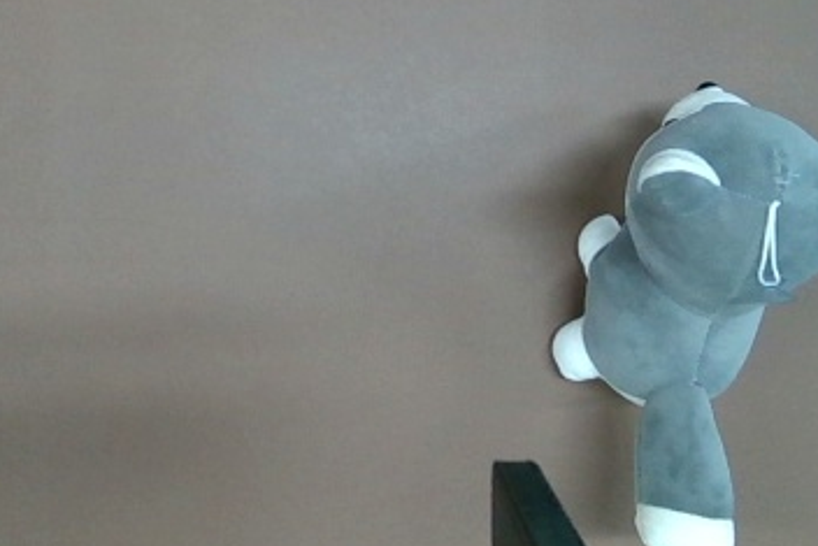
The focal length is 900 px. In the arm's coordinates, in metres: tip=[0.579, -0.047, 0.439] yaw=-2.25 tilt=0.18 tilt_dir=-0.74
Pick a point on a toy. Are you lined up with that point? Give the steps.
Toy: pixel (742, 205)
Where the gripper would land: (258, 282)
Offset right in the picture ~ 0.255 m
Offset up in the picture ~ 0.048 m
Picture right, in the arm's axes = (cos(yaw), sin(yaw)) = (cos(-2.25), sin(-2.25)) = (-0.628, -0.778)
Picture up, in the arm's axes = (-sin(yaw), cos(yaw)) = (0.778, -0.628)
Move = offset right * picture right + offset up * picture up = 0.255 * (-0.628, -0.778) + 0.048 * (0.778, -0.628) = (-0.123, -0.229) m
New position = tip + move = (0.579, -0.047) + (-0.123, -0.229) = (0.456, -0.276) m
Length of the move = sqrt((-0.123)**2 + (-0.229)**2) = 0.260 m
Lined up (within 0.02 m)? 0.260 >= 0.02, so no
